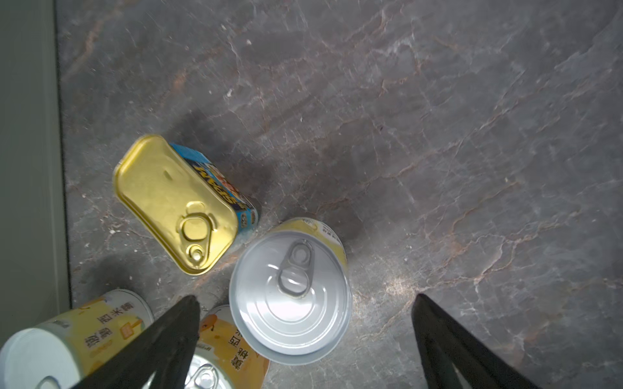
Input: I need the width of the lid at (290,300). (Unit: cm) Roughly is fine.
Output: About 7 cm across.
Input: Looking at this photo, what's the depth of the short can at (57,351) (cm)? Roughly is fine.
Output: Somewhere near 15 cm.
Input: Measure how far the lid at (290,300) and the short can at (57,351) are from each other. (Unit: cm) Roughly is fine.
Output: Approximately 17 cm.
